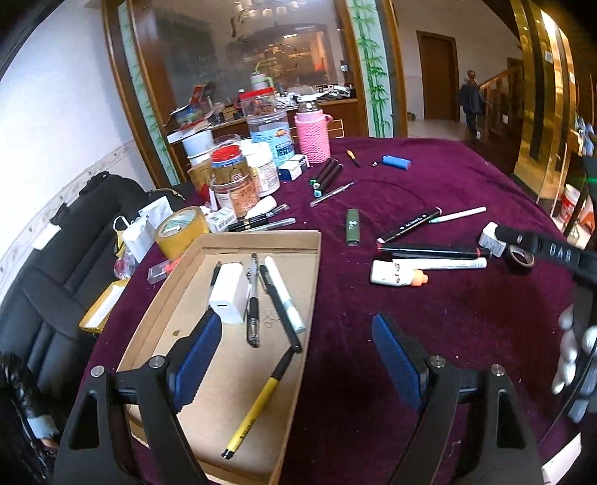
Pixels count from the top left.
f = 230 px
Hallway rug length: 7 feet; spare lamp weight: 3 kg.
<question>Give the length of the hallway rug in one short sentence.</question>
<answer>The hallway rug is 7 feet long.</answer>
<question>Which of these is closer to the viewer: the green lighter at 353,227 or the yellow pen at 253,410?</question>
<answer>the yellow pen</answer>
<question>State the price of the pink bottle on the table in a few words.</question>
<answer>Can't tell from the photo.</answer>
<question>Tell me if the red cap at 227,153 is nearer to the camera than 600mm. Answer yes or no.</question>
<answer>yes</answer>
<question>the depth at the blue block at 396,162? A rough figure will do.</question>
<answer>495mm</answer>
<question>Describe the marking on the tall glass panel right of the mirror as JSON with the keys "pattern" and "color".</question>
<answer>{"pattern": "bamboo-like plant", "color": "green"}</answer>
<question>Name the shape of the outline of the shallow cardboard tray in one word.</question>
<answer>Rectangular</answer>
